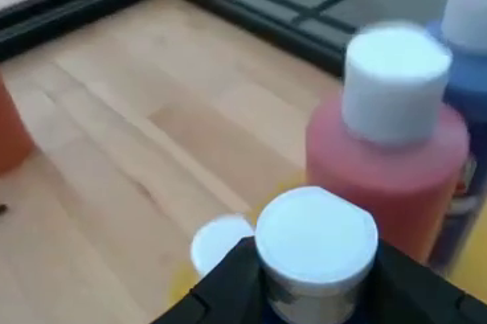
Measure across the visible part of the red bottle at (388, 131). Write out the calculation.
Actual size ≈ 4.6 cm
Opposite edges: (321, 104), (463, 161)
Size in pixels = √((463 − 321)² + (161 − 104)²) = 153 px
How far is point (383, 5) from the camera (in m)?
2.18
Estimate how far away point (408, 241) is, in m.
0.13
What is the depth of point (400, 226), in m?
0.13
